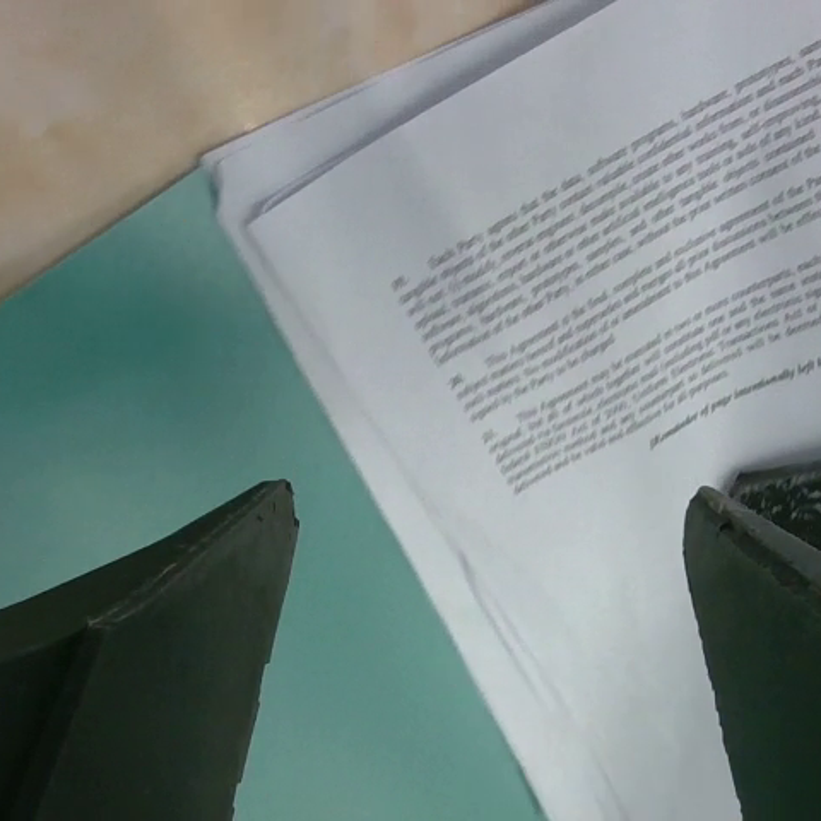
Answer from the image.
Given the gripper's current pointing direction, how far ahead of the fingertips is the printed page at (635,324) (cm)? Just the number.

9.1

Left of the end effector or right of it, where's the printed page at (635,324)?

right

